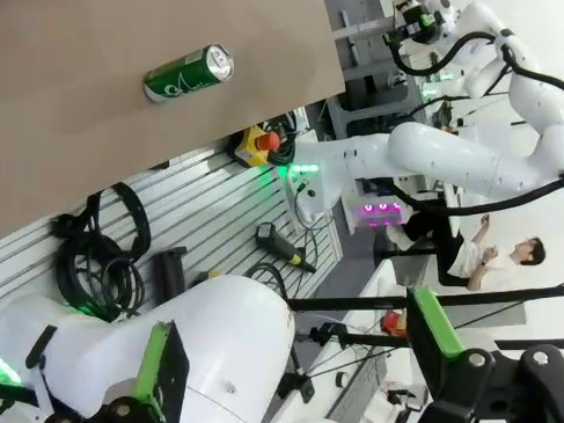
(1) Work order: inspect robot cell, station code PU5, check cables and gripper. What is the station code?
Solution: PU5
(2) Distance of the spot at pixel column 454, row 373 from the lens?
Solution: 9.6 cm
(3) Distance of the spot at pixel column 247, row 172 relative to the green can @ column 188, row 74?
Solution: 45.2 cm
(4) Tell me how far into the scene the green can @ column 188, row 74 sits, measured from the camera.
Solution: 52.5 cm
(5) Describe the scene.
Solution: The view is turned sideways and shows a workspace with white robot arms, black cables and a green can on a brown surface. A red and yellow button box sits on a grooved metal surface nearby. A person in a white top is seated in the background.
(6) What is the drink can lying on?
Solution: The can is on a plain brown surface.
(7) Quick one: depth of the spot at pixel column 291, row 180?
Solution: 107.1 cm
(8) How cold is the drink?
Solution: I can't tell the drink's temperature from a photo.
